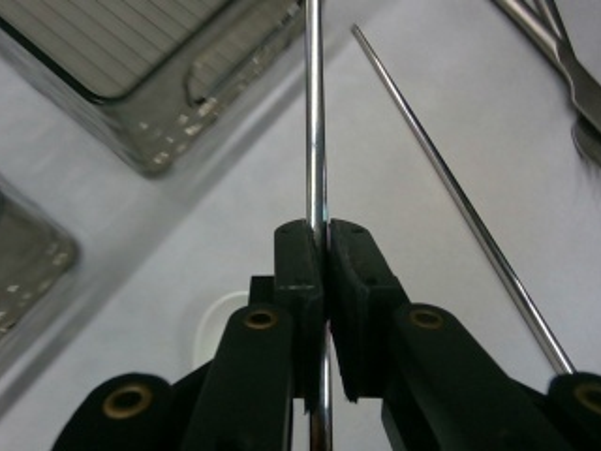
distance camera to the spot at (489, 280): 22.0 centimeters
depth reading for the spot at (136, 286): 19.6 centimeters
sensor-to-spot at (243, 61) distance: 19.7 centimeters
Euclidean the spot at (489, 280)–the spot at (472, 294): 1.2 centimeters
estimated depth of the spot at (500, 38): 26.2 centimeters
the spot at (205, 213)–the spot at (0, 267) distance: 9.2 centimeters
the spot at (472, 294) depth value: 21.7 centimeters
